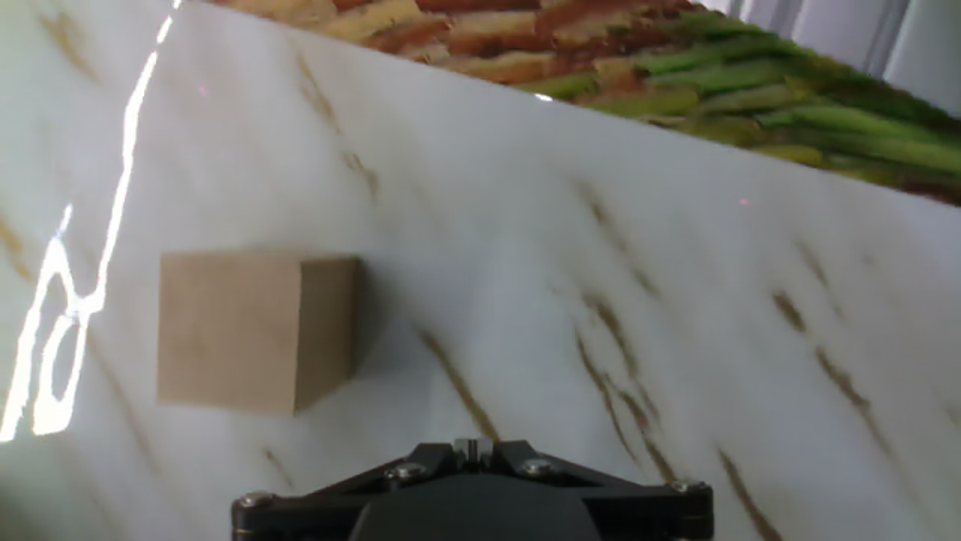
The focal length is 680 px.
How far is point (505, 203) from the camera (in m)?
0.302
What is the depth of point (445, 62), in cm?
30.4
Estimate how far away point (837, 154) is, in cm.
27.6
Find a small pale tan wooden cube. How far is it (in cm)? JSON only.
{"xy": [256, 307], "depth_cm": 26.1}
